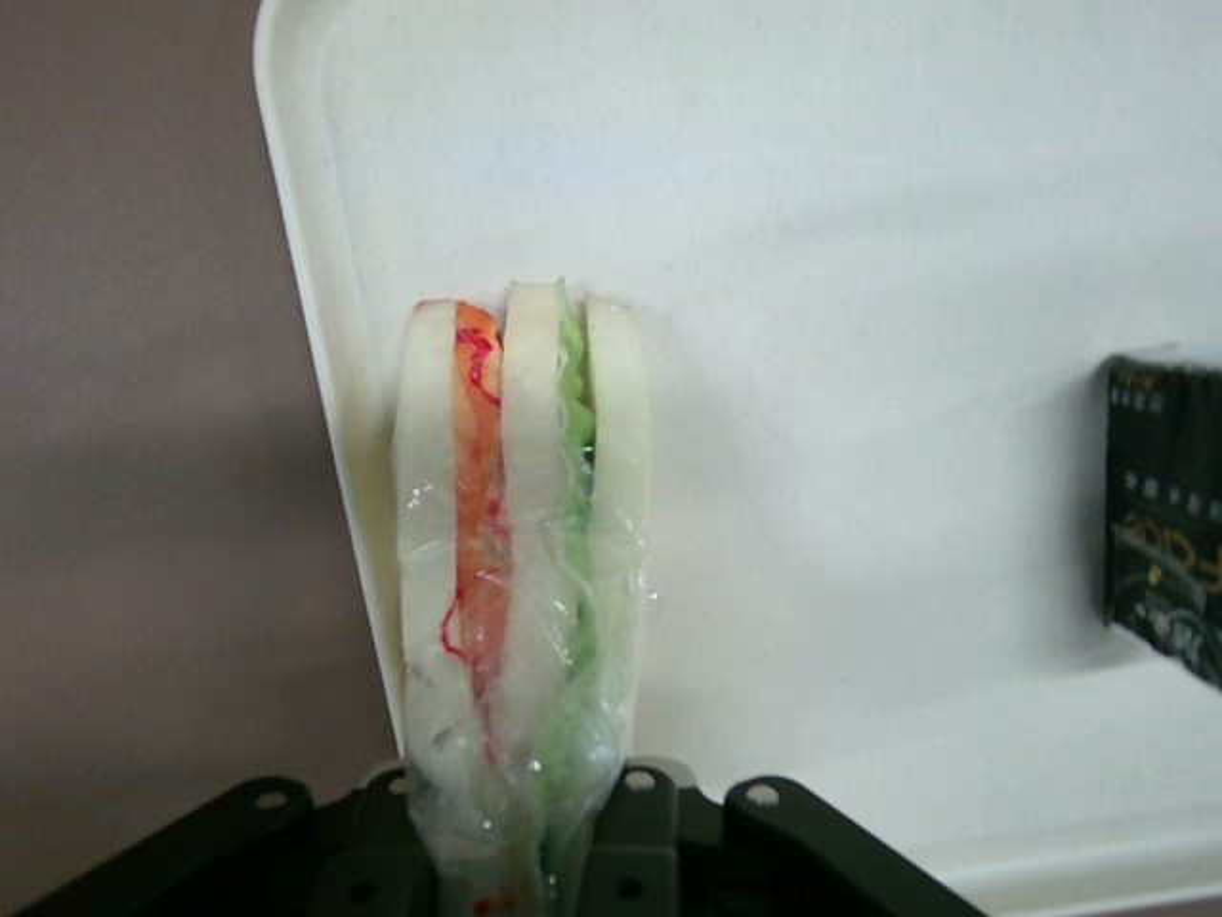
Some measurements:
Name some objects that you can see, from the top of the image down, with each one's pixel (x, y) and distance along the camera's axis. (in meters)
- white tray: [881, 264]; 0.176 m
- black box: [1163, 469]; 0.163 m

